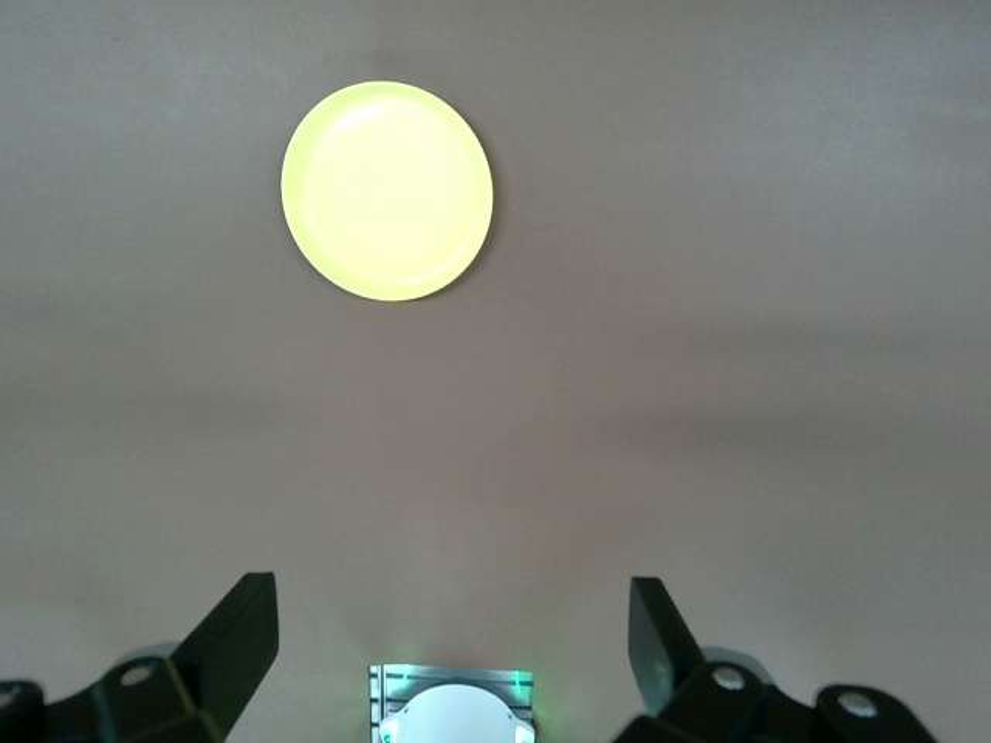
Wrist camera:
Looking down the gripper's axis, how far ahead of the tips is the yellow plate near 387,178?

About 15.5 in

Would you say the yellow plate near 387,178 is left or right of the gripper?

Left

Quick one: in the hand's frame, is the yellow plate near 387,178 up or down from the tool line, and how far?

Up 7.5 in

